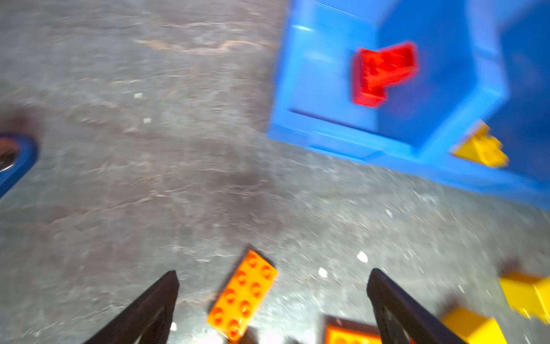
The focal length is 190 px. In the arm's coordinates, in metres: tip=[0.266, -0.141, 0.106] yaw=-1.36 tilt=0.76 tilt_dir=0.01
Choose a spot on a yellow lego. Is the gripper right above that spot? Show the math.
Yellow lego: pixel (476, 328)
Where the gripper would land: (253, 257)
Error right in the image: about 0.213 m
Error up in the image: about -0.064 m
Image right, in the arm's axes = (cos(yaw), sin(yaw)) = (cos(-1.36), sin(-1.36)) = (0.209, -0.978)
Image up, in the arm's axes = (-sin(yaw), cos(yaw)) = (0.978, 0.209)
Move = error right * image right + error up * image up = 0.213 * (0.209, -0.978) + (-0.064) * (0.978, 0.209) = (-0.018, -0.222) m
Target = tip + move = (0.266, -0.141) + (-0.018, -0.222) = (0.248, -0.363) m
Distance to move = sqrt((-0.018)^2 + (-0.222)^2) = 0.223 m
Lined up (within 0.02 m)? 0.223 >= 0.02, so no
